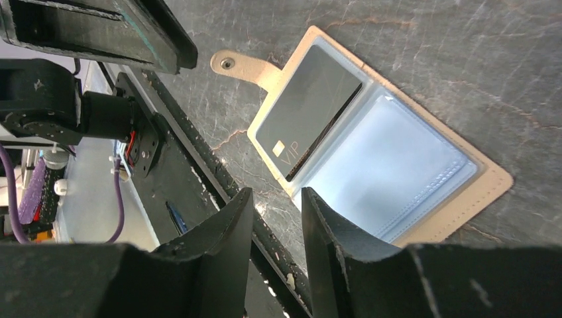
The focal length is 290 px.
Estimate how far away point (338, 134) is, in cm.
18.3
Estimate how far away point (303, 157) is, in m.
0.200
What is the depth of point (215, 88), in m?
0.294
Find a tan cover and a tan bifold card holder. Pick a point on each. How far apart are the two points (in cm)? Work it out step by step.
Tan cover: pixel (252, 69), depth ≈ 22.5 cm
Tan bifold card holder: pixel (350, 142), depth ≈ 17.7 cm
Offset across the image ≈ 8.8 cm
Depth offset = 22.5 - 17.7 = 4.8 cm
Total distance = √(offset across the image² + depth offset²) = √(8.8² + 4.8²) = 10.0 cm
